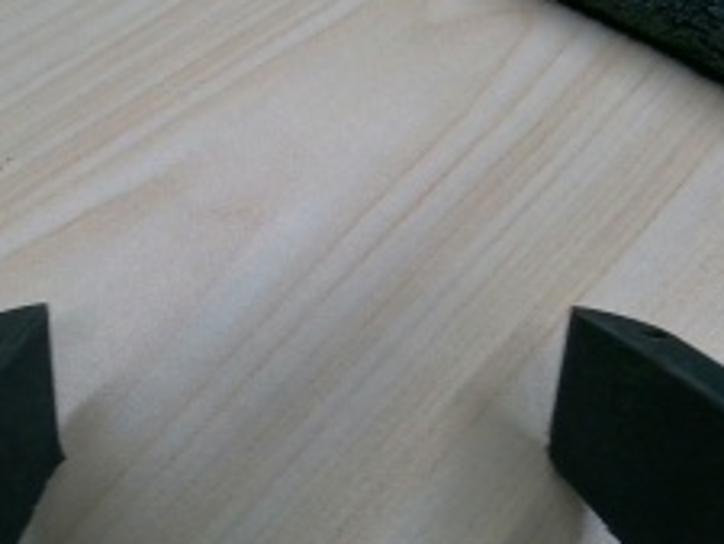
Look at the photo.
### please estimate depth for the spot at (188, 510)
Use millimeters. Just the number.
96

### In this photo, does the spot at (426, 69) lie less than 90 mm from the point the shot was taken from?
No

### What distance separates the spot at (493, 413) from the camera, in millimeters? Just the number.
111

